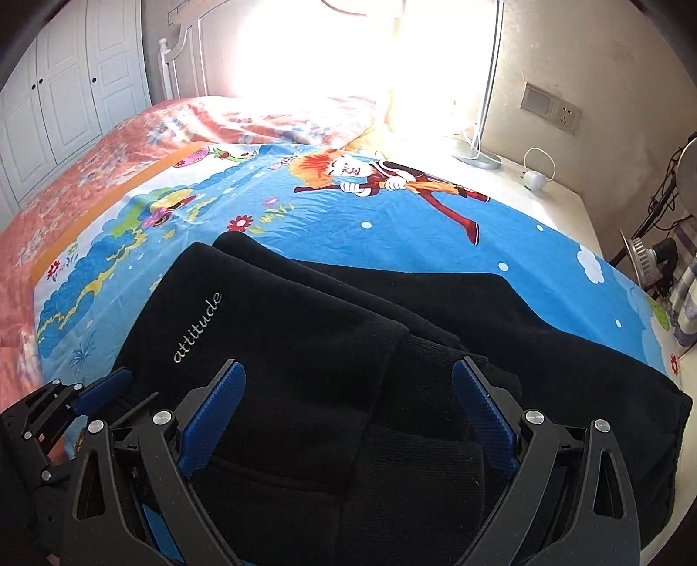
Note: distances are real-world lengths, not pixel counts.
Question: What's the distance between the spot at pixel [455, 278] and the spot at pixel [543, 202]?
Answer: approximately 43.9 centimeters

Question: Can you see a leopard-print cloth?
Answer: no

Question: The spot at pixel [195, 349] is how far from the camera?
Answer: approximately 16.4 centimeters

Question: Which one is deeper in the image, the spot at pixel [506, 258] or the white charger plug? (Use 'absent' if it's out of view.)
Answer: the white charger plug

